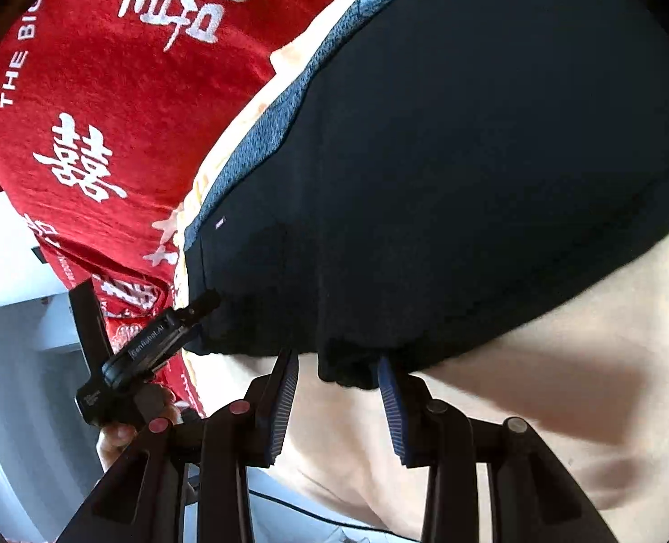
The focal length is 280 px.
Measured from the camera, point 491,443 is 0.061 meters away.
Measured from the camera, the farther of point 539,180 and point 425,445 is point 539,180.
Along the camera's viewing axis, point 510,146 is 0.095 meters out.
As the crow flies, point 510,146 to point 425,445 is 0.121 meters.
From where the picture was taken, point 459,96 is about 0.107 meters away.
